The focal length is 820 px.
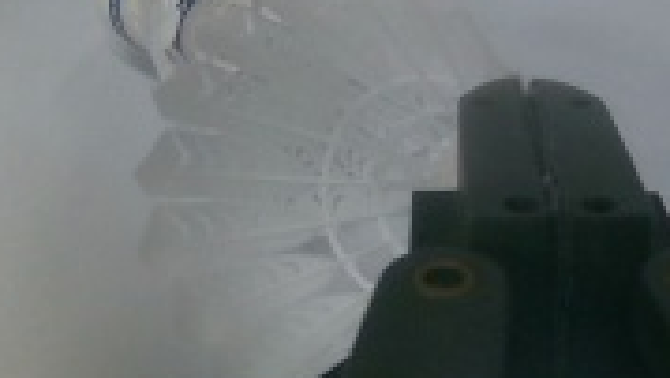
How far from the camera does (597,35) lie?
209 mm

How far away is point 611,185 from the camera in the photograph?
0.282 ft

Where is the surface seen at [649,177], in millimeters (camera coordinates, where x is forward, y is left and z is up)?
(187, -75, 2)

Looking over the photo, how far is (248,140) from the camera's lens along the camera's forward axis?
197 mm

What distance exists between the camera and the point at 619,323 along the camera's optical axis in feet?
0.268

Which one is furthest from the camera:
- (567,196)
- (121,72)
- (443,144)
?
(121,72)

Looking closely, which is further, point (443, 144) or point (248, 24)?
point (248, 24)

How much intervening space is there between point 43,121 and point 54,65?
0.83 inches

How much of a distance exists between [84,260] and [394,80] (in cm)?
10.3

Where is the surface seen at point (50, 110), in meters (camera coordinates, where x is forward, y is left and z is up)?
(0.260, 0.085, 0.025)

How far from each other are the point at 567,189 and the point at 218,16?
0.135 meters

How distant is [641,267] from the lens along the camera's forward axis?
0.074 meters

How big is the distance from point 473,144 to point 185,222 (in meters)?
0.130

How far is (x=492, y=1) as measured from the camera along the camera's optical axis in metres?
0.225

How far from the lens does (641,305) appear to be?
2.84 inches

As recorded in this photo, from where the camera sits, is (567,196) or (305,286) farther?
(305,286)

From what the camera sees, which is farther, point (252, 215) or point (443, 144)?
point (252, 215)

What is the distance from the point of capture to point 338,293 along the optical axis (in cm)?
18.9

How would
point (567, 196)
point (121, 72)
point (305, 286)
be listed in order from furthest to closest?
point (121, 72), point (305, 286), point (567, 196)

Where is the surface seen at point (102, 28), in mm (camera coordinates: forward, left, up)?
(269, 73, 52)

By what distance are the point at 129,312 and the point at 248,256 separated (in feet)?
0.124

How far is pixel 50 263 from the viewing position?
0.767ft

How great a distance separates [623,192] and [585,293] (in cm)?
1.2
